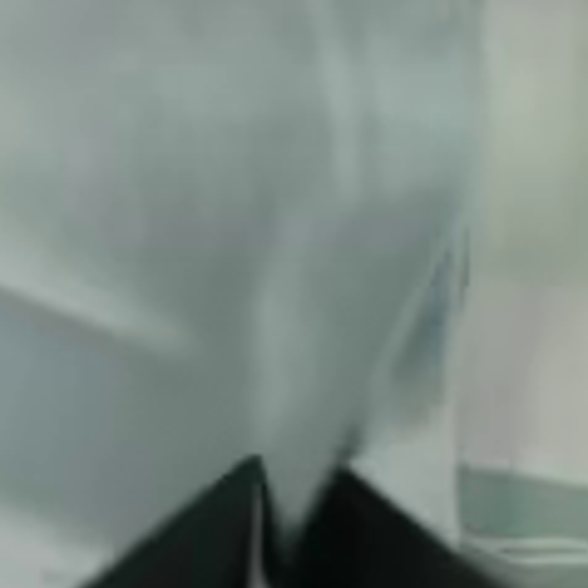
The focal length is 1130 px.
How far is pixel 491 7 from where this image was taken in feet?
0.521

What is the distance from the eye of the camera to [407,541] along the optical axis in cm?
15.7

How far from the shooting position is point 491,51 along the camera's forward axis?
0.163 meters

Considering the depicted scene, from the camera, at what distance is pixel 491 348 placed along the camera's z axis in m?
0.198

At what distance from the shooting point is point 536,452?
0.215 meters

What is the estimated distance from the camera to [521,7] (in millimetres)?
161

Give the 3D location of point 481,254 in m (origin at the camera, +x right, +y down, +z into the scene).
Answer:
(0.031, -0.006, 0.185)

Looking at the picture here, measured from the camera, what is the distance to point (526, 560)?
0.231 metres

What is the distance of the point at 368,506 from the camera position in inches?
6.67

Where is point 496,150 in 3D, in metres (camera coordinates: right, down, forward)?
(0.031, -0.022, 0.173)

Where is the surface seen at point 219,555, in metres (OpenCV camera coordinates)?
(-0.010, 0.035, 0.150)

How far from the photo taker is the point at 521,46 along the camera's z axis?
0.164 metres
